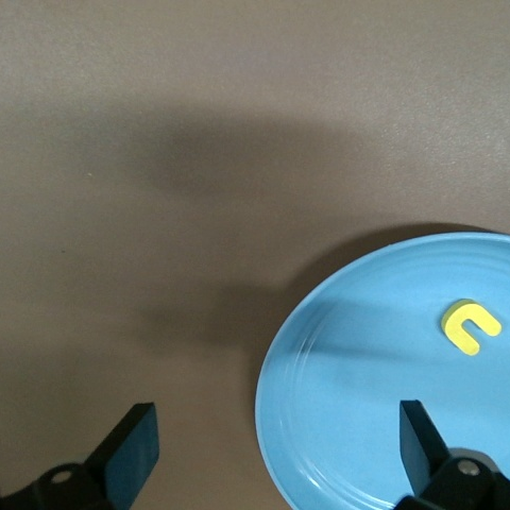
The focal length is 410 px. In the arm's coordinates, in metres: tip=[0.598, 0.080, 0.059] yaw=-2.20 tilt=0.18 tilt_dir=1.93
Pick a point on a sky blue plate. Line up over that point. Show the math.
Sky blue plate: at (388, 426)
Spot straight below the gripper: (292, 350)
Offset right in the image ≈ 0.051 m
Offset up in the image ≈ -0.052 m
Image right, in the arm's axes = (cos(yaw), sin(yaw)) = (cos(-2.20), sin(-2.20)) = (-0.589, -0.808)
Image up, in the arm's axes = (-sin(yaw), cos(yaw)) = (0.808, -0.589)
Move = offset right × image right + offset up × image up = 0.051 × (-0.589, -0.808) + (-0.052) × (0.808, -0.589) = (-0.072, -0.011) m
Goal = tip + move = (0.598, 0.080) + (-0.072, -0.011) = (0.526, 0.069) m
Length of the move = √((-0.072)² + (-0.011)²) = 0.073 m
Lined up already (within 0.02 m)? 0.073 ≥ 0.02, so no
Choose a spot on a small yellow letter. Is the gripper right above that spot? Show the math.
Small yellow letter: at (455, 325)
Spot straight below the gripper: (292, 350)
Offset right in the image ≈ 0.080 m
Offset up in the image ≈ 0.014 m
Image right, in the arm's axes = (cos(yaw), sin(yaw)) = (cos(-2.20), sin(-2.20)) = (-0.589, -0.808)
Image up, in the arm's axes = (-sin(yaw), cos(yaw)) = (0.808, -0.589)
Move = offset right × image right + offset up × image up = 0.080 × (-0.589, -0.808) + 0.014 × (0.808, -0.589) = (-0.036, -0.073) m
Goal = tip + move = (0.598, 0.080) + (-0.036, -0.073) = (0.562, 0.007) m
Length of the move = √((-0.036)² + (-0.073)²) = 0.081 m
Lined up (within 0.02 m)? 0.081 ≥ 0.02, so no
